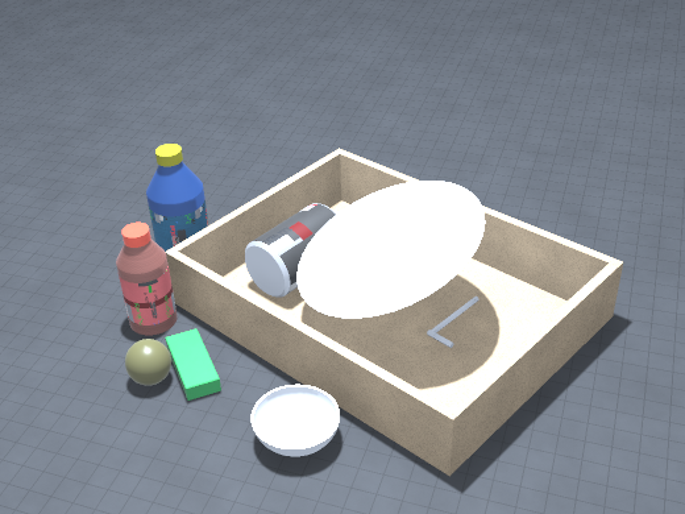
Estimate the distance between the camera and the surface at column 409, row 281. 95.0 cm
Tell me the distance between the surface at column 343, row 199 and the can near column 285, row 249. 22.3 cm
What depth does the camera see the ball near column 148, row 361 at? 91.9 cm
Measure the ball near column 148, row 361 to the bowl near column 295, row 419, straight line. 16.5 cm
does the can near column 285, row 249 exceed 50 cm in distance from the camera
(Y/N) Y
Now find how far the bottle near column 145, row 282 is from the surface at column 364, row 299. 23.9 cm
